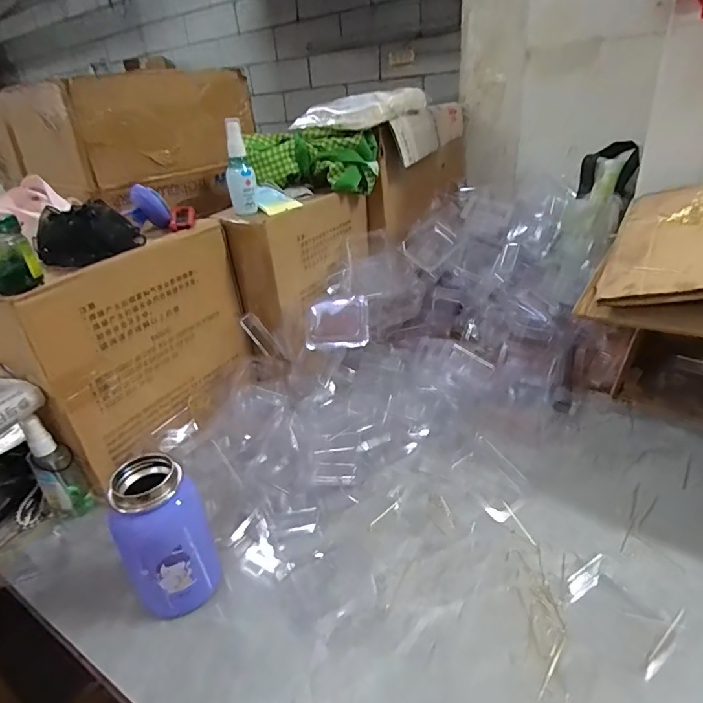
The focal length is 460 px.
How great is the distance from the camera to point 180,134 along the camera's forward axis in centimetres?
79.9

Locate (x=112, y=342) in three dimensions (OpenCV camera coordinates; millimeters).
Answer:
(-275, -10, 532)

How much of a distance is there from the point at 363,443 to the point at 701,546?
36.0 centimetres

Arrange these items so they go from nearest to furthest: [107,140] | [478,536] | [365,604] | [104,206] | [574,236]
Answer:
[365,604]
[478,536]
[104,206]
[107,140]
[574,236]

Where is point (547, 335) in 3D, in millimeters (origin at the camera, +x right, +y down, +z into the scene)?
(307, -25, 724)

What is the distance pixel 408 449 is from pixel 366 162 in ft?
1.53

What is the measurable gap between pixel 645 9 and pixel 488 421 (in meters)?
0.76

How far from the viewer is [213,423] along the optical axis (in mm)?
605

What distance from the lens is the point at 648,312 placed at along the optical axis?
488 mm

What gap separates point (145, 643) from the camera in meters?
0.41

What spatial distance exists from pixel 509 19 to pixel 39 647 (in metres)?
1.28

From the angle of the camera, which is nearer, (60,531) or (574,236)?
(60,531)

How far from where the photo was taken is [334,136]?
74.0 centimetres

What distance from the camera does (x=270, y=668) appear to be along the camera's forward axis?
0.38 meters

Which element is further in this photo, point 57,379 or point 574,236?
point 574,236

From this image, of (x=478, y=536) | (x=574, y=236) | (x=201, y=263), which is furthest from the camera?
(x=574, y=236)

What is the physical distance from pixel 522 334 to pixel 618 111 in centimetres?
50.1

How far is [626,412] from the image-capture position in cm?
63.1

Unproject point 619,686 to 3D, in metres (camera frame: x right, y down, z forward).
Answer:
(0.203, 0.253, 0.350)

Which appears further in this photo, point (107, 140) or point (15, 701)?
point (107, 140)

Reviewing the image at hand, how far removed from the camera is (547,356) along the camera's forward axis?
2.314 ft

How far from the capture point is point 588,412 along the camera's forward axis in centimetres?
62.7

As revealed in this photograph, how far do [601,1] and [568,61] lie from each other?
0.314 ft
